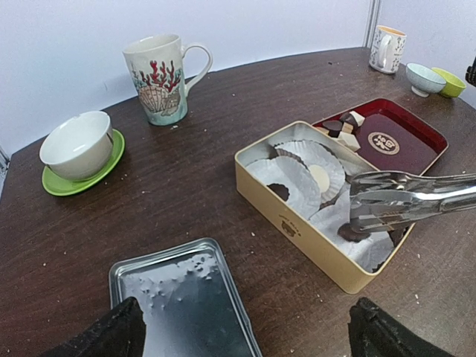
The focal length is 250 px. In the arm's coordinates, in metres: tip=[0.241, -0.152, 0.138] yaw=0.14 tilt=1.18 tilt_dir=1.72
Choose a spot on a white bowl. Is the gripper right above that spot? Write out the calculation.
White bowl: at (88, 133)
Spot straight below the gripper: (251, 348)
Offset right in the image: about -0.251 m
Offset up in the image: about 0.264 m
Image right, in the arm's axes = (cos(yaw), sin(yaw)) = (cos(0.14), sin(0.14)) = (0.990, 0.140)
Image up, in the arm's axes = (-sin(yaw), cos(yaw)) = (-0.140, 0.990)
Move = offset right * image right + offset up * image up = -0.251 * (0.990, 0.140) + 0.264 * (-0.140, 0.990) = (-0.285, 0.226) m
New position = tip + move = (0.241, -0.152) + (-0.285, 0.226) = (-0.044, 0.074) m
Length of the move = sqrt((-0.285)^2 + 0.226^2) = 0.364 m
Lined up (within 0.02 m)? 0.364 >= 0.02, so no
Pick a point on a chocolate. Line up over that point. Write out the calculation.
Chocolate: at (332, 126)
Spot straight below the gripper: (251, 348)
Offset right in the image: about 0.128 m
Offset up in the image: about 0.287 m
Image right, in the arm's axes = (cos(yaw), sin(yaw)) = (cos(0.14), sin(0.14)) = (0.990, 0.140)
Image up, in the arm's axes = (-sin(yaw), cos(yaw)) = (-0.140, 0.990)
Move = offset right * image right + offset up * image up = 0.128 * (0.990, 0.140) + 0.287 * (-0.140, 0.990) = (0.087, 0.302) m
New position = tip + move = (0.241, -0.152) + (0.087, 0.302) = (0.328, 0.150) m
Length of the move = sqrt(0.087^2 + 0.302^2) = 0.314 m
Lined up before the move (within 0.02 m)? 0.314 >= 0.02, so no
